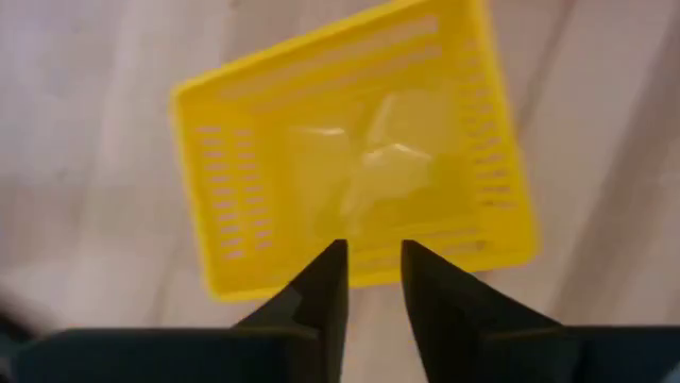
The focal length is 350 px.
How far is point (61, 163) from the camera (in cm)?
26.7
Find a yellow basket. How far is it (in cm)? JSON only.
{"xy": [345, 138], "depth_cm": 20.7}
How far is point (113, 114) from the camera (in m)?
0.25
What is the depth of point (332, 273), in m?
0.08
